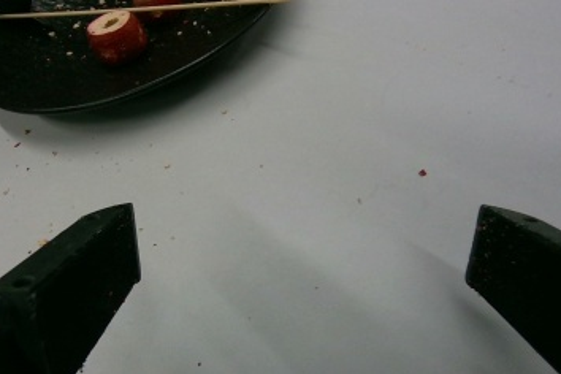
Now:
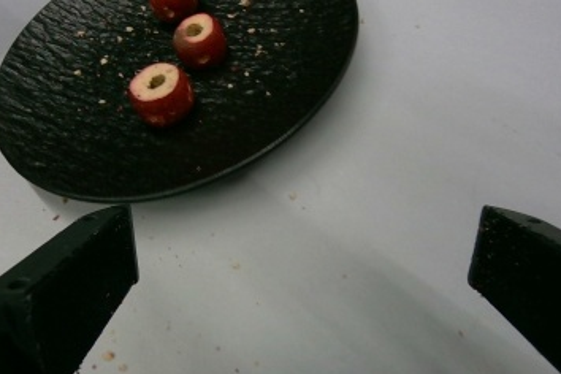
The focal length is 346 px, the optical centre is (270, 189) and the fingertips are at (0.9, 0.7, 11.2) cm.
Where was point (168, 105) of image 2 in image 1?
[119, 39]
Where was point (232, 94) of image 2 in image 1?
[180, 38]
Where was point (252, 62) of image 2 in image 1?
[201, 15]
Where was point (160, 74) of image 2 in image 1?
[115, 17]
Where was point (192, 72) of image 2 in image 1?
[149, 27]
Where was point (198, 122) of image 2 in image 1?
[147, 60]
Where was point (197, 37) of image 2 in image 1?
out of view
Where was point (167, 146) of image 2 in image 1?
[117, 77]
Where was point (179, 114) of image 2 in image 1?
[130, 51]
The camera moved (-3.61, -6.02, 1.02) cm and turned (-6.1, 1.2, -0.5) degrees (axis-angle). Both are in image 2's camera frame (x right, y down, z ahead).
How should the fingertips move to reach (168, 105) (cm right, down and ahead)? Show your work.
In image 1: (119, 39)
Lens distortion: small
Corrected for the turn = (119, 39) rotated by (6.1, -1.2, 0.5) degrees = (103, -10)
Shift in y = -10 − 105 = -115 px
Pixels from centre = -10 − 189 = -199 px
Depth = (focal length × move down − pixels from centre × move ahead) / shift = (346 × (-6.02) − (-199) × 1.02) / (-115) = (-2082.92 − (-202.98)) / (-115) = -1879.94 / (-115) = 16.3 cm
Right of the camera = (x − centre x) × depth / focal length = (168 − 270) × 16.3 / 346 = -4.8 cm
Down from the camera = (y − centre y) × depth / focal length = (105 − 189) × 16.3 / 346 = -4.0 cm
From the fingertips = (right, down, depth) − fingertips = (-4.8, -4.0, 16.3) − (0.9, 0.7, 11.2) = (-5.7, -4.7, 5.1) cm
If I closed now, would that point be between the fingertips? no
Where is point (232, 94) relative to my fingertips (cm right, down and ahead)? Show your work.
In image 1: (180, 38)
Lens distortion: small
Corrected for the turn = (180, 38) rotated by (6.1, -1.2, 0.5) degrees = (169, -10)
Shift in y = -10 − 94 = -104 px
Pixels from centre = -10 − 189 = -199 px
Depth = (focal length × move down − pixels from centre × move ahead) / shift = (346 × (-6.02) − (-199) × 1.02) / (-104) = (-2082.92 − (-202.98)) / (-104) = -1879.94 / (-104) = 18.1 cm
Right of the camera = (x − centre x) × depth / focal length = (232 − 270) × 18.1 / 346 = -2.0 cm
Down from the camera = (y − centre y) × depth / focal length = (94 − 189) × 18.1 / 346 = -5.0 cm
From the fingertips = (right, down, depth) − fingertips = (-2.0, -5.0, 18.1) − (0.9, 0.7, 11.2) = (-2.9, -5.7, 6.9) cm
If I closed now, would that point be between the fingertips? no
